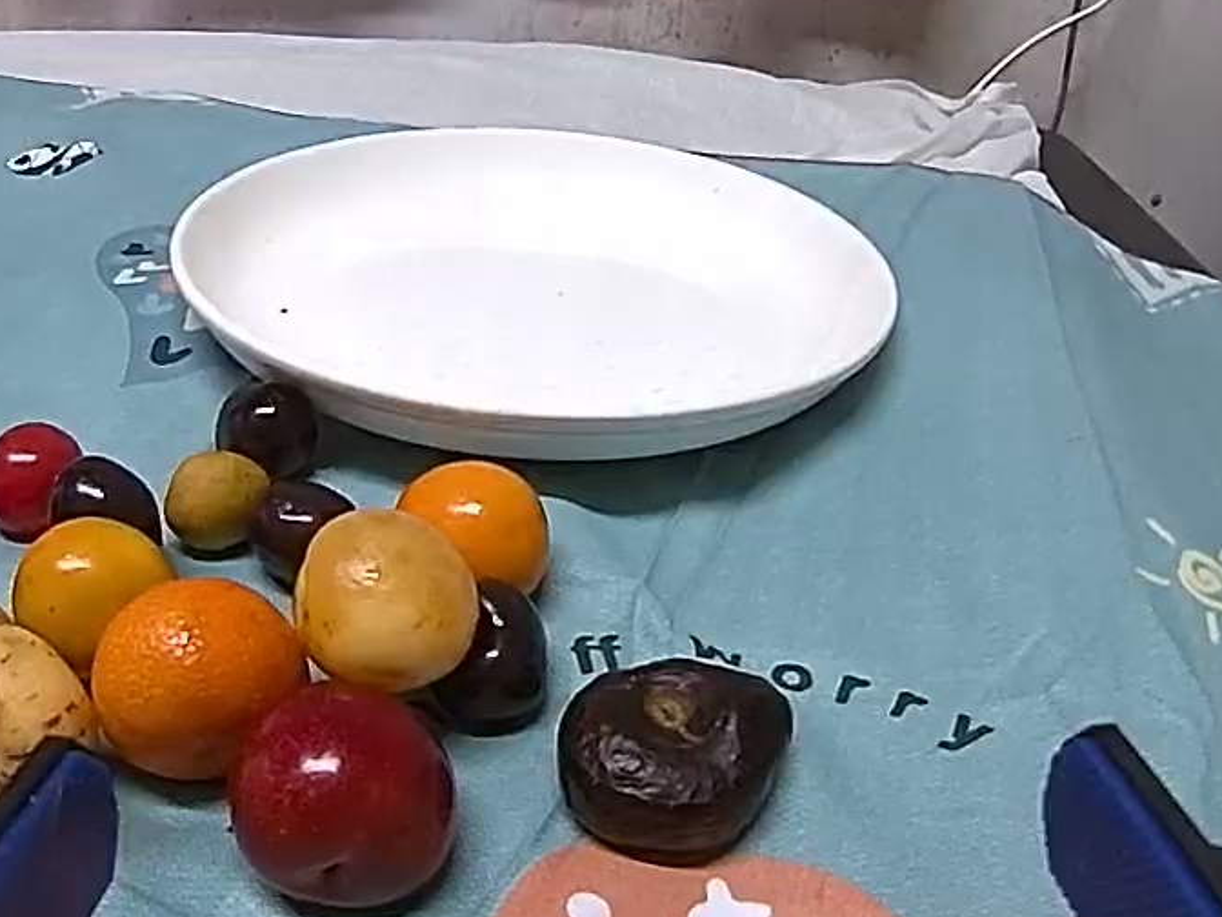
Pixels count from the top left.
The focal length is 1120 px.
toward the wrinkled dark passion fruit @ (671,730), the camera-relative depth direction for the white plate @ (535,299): closer
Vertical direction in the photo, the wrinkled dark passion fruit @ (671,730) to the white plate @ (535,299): up.
